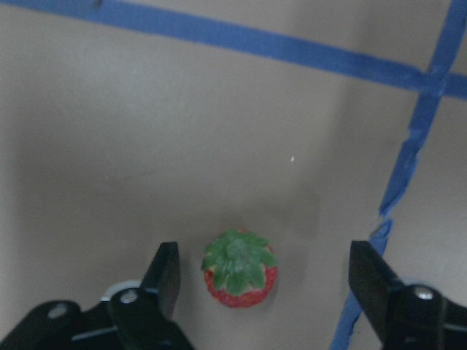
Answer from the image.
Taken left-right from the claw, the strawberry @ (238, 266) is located 1.1cm left.
